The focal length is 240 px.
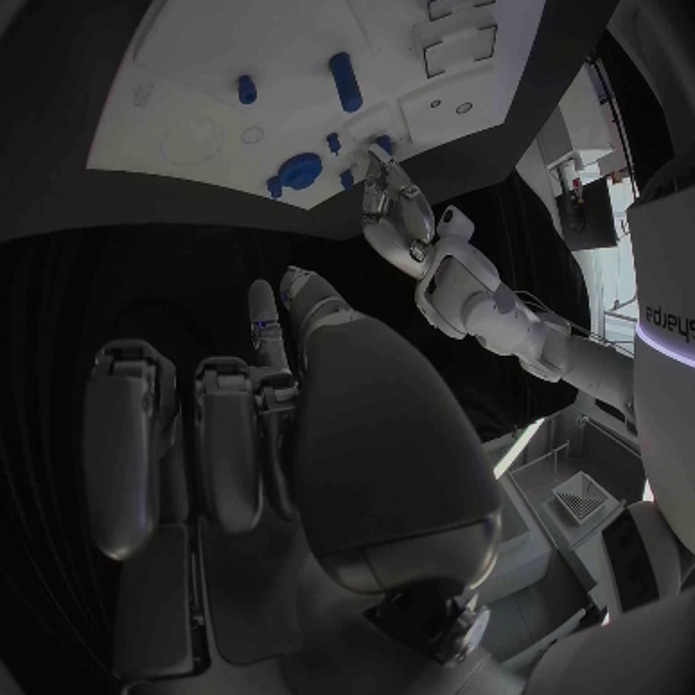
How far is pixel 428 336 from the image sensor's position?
1121 millimetres

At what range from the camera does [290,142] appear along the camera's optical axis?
0.765 feet

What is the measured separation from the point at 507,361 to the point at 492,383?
128mm

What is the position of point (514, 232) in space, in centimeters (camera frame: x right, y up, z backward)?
(98.2, 52.1, -116.7)

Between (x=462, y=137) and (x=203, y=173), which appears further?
(x=462, y=137)

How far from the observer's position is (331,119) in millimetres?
218

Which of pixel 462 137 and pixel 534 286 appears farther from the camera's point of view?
pixel 534 286

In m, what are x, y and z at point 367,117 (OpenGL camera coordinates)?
(0.027, 0.206, -0.225)

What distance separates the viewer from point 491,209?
3.736 feet

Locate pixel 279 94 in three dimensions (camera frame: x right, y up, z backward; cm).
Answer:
(-5.1, 16.7, -15.0)

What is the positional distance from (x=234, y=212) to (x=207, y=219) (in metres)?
0.047

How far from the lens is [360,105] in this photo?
0.140 metres

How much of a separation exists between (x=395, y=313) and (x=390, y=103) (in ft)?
2.974

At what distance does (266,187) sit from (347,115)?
0.153 meters

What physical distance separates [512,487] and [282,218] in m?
2.681

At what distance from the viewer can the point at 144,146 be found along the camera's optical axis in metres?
0.134

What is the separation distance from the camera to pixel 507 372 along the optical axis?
1152 millimetres

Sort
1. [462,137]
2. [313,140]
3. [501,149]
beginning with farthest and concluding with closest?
[501,149], [462,137], [313,140]

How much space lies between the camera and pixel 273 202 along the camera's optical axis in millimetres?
377

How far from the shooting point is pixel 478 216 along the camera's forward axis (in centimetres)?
113.9

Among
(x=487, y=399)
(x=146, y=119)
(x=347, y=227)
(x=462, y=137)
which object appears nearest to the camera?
(x=146, y=119)

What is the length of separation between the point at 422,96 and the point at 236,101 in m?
0.195

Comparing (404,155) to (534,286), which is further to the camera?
(534,286)
